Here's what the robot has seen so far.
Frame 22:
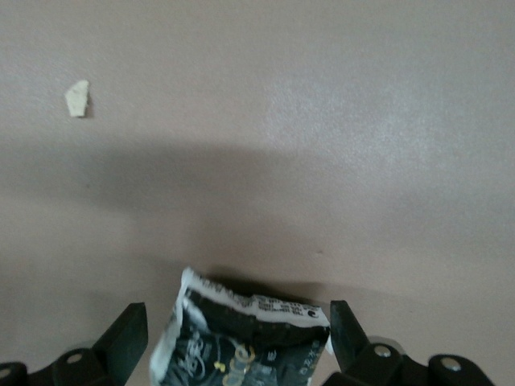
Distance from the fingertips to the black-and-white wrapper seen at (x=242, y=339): 3.2 centimetres.
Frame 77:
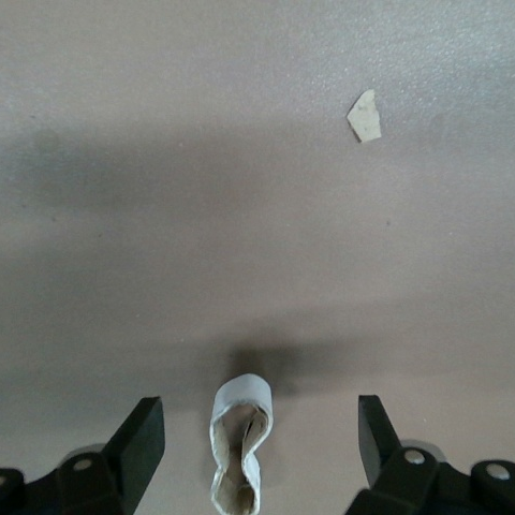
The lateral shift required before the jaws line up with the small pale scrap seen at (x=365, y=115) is 4.0 centimetres right.
